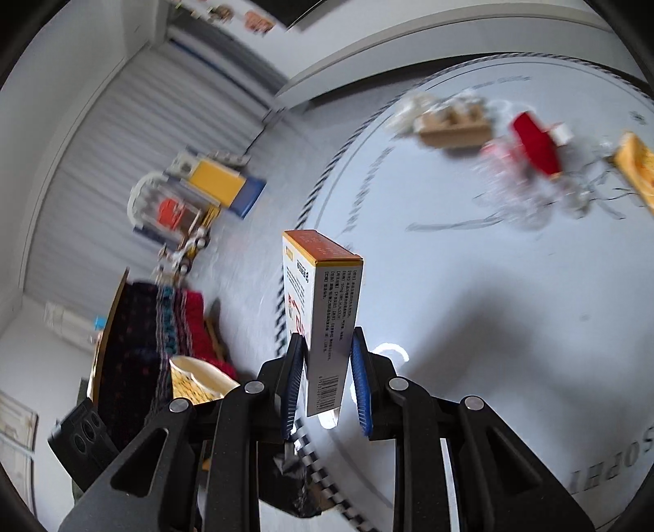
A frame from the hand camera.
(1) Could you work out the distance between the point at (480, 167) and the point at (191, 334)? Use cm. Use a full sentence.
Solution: The straight-line distance between the point at (480, 167) and the point at (191, 334) is 130.4 cm.
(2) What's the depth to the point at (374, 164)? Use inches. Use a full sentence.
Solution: The point at (374, 164) lies at roughly 14.1 in from the camera.
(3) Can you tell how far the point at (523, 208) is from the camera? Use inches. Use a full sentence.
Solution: Looking through the camera, the point at (523, 208) is about 7.2 in away.
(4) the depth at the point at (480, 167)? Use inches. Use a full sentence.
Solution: Along the camera's viewing axis, the point at (480, 167) is 9.1 in out.
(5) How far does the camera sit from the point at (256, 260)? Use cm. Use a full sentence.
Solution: Seen from the camera, the point at (256, 260) lies at a depth of 140.0 cm.
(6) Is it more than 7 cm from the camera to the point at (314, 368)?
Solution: yes
